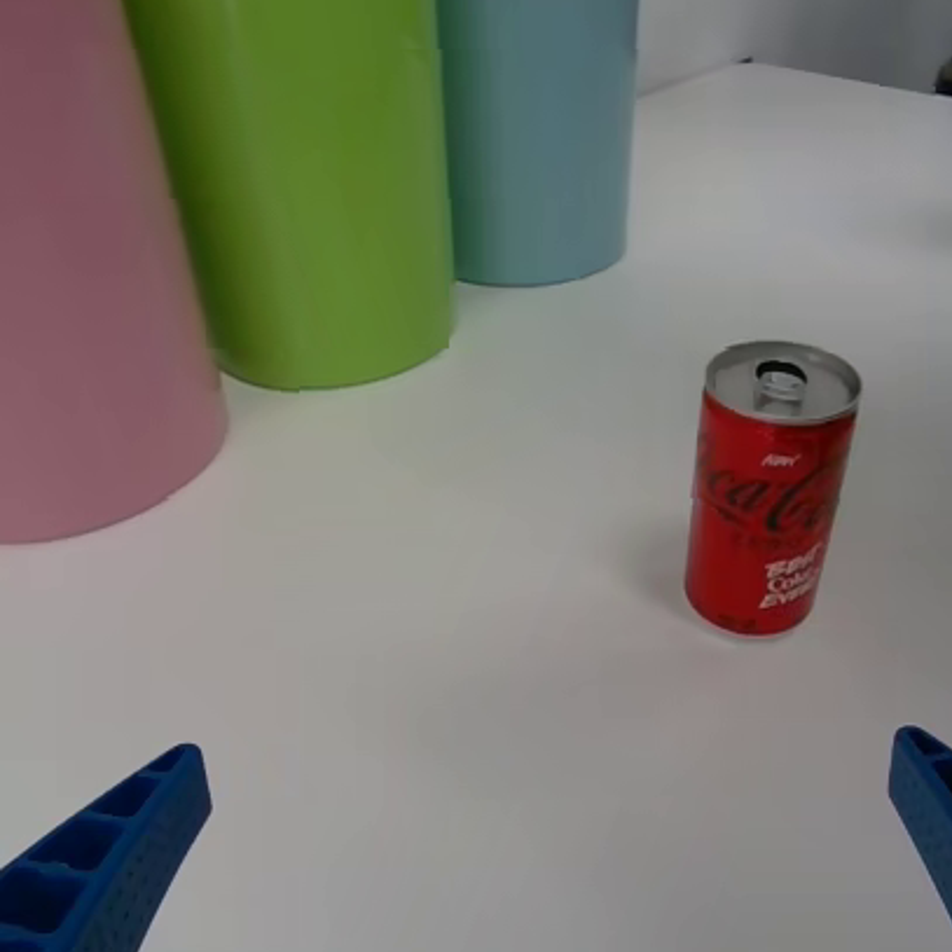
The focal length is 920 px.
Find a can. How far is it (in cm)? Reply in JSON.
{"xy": [773, 487], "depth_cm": 30.6}
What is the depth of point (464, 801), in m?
0.300
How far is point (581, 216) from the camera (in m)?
0.584
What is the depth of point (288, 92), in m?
0.408
